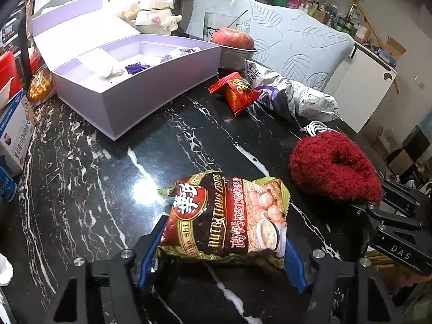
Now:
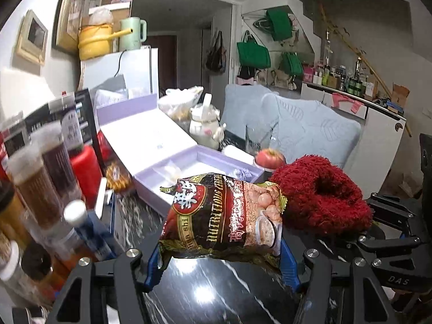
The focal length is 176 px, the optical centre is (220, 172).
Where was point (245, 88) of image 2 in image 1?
[216, 1]
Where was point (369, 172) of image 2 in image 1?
[349, 112]
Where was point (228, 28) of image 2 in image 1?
out of view
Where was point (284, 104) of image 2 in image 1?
[259, 7]
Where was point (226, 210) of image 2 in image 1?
moved
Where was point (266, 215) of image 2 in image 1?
moved
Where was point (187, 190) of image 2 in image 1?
moved
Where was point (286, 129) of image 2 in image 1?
[259, 31]
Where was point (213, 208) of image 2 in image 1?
moved
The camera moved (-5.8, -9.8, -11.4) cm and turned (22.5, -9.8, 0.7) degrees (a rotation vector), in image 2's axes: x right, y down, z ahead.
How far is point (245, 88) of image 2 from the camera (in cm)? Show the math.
In image 1: (216, 1)
Lens distortion: too large to triangulate
Depth by eye ≈ 103.4 cm
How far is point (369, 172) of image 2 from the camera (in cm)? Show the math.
In image 1: (349, 112)
Lens distortion: too large to triangulate
Depth by eye ≈ 119.5 cm
